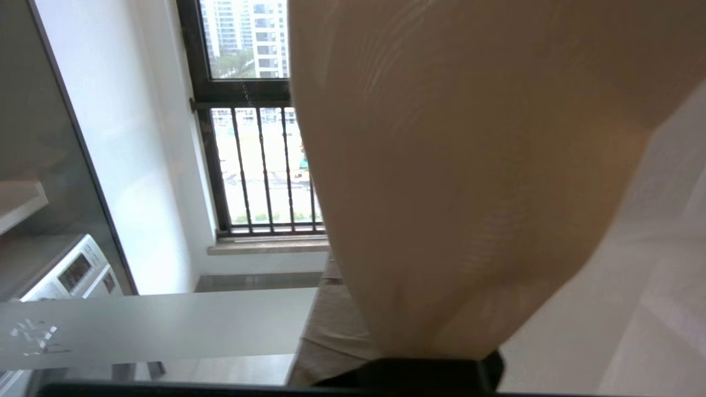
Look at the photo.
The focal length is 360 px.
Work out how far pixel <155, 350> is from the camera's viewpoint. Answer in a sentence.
The camera is 0.31 meters from pixel <155, 350>.
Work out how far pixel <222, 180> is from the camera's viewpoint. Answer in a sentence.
The camera is 1.76 meters from pixel <222, 180>.
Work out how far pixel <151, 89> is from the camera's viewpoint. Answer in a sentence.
The camera is 1.41 meters from pixel <151, 89>.
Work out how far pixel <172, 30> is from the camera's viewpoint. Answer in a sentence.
The camera is 1.39 meters from pixel <172, 30>.
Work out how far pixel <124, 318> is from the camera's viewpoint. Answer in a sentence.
The camera is 0.31 meters from pixel <124, 318>.
